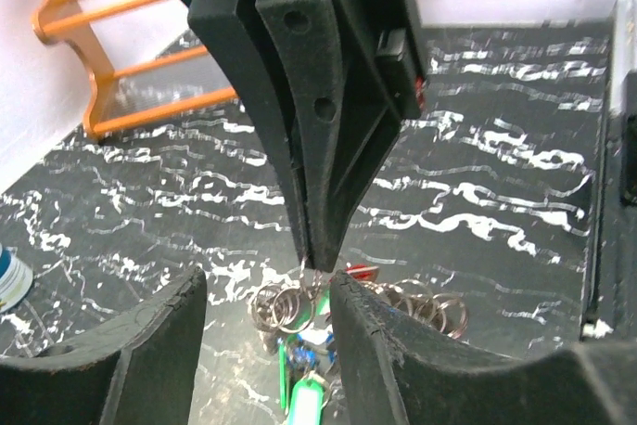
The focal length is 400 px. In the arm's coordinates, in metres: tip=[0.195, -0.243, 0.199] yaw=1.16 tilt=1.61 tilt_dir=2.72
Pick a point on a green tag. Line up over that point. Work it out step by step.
Green tag: at (308, 390)
Going straight down, the gripper lands at: (326, 422)
Gap right in the image ≈ -0.011 m
Gap up in the image ≈ 0.022 m
Image right, in the arm's axes = (cos(yaw), sin(yaw)) = (cos(1.16), sin(1.16)) = (0.399, 0.917)
Image up, in the arm's axes = (-sin(yaw), cos(yaw)) = (-0.917, 0.399)
Move = gap right · image right + gap up · image up = -0.011 · (0.399, 0.917) + 0.022 · (-0.917, 0.399) = (-0.025, -0.001) m
Target = tip + move = (0.195, -0.243) + (-0.025, -0.001) = (0.170, -0.244) m
Length of the move = √((-0.025)² + (-0.001)²) = 0.025 m
Already lined up (within 0.02 m)? 0.025 ≥ 0.02, so no
